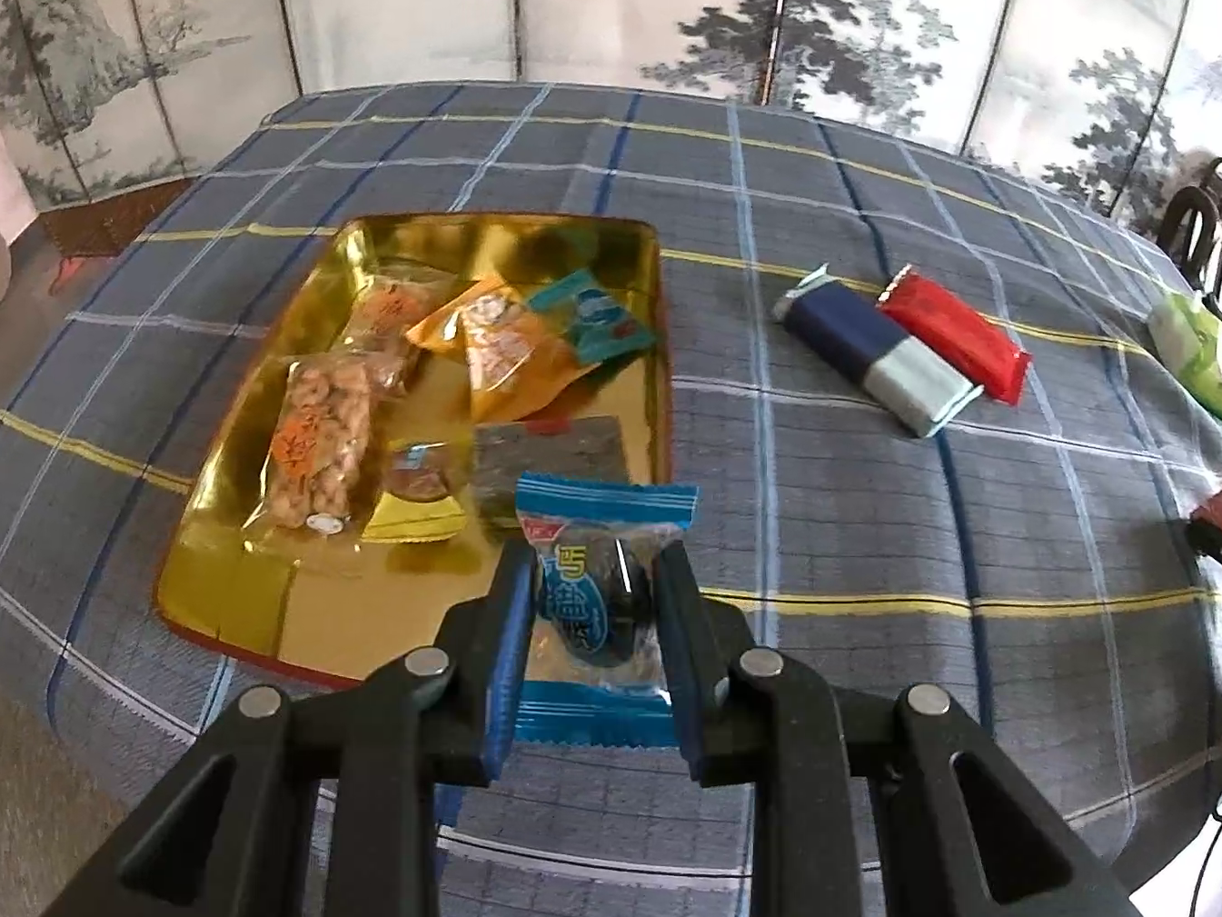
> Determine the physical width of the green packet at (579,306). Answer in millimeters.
~34 mm
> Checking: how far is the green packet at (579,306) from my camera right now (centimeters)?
~27.1 cm
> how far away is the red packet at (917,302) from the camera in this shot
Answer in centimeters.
~30.6 cm
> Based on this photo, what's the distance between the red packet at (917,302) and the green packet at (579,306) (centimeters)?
~21.7 cm
